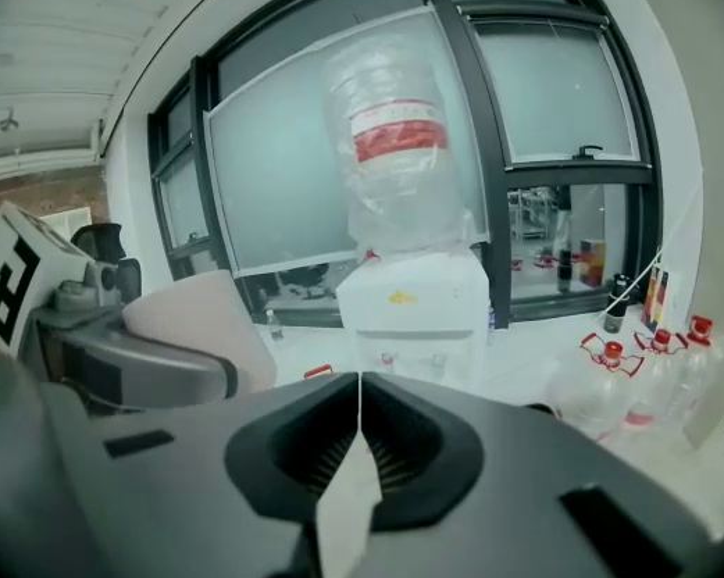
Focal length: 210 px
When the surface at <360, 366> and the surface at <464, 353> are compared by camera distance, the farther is the surface at <360, 366>.
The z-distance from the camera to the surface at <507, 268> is 0.785m.
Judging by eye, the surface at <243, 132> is 0.986m from the camera.
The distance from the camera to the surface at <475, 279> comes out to 0.328m.
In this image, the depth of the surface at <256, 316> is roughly 1.473m.
